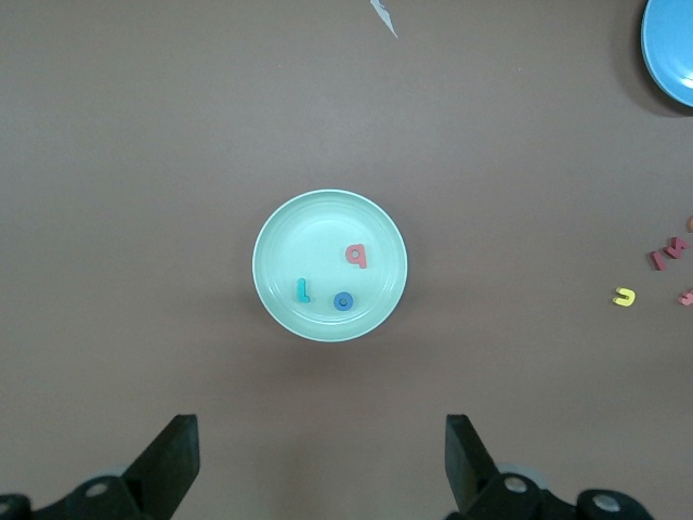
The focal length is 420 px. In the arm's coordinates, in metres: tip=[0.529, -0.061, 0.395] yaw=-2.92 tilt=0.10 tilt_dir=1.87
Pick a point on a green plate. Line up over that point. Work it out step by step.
Green plate: pixel (330, 251)
Where the gripper would land: (339, 255)
Offset right in the image ≈ -0.012 m
Offset up in the image ≈ 0.006 m
Image right, in the arm's axes = (cos(yaw), sin(yaw)) = (cos(-2.92), sin(-2.92)) = (-0.976, -0.220)
Image up, in the arm's axes = (-sin(yaw), cos(yaw)) = (0.220, -0.976)
Move = offset right * image right + offset up * image up = -0.012 * (-0.976, -0.220) + 0.006 * (0.220, -0.976) = (0.013, -0.003) m
Goal = tip + move = (0.529, -0.061) + (0.013, -0.003) = (0.542, -0.064) m
Length of the move = sqrt(0.013^2 + (-0.003)^2) = 0.013 m
Lined up already (within 0.02 m)? 0.013 < 0.02, so yes
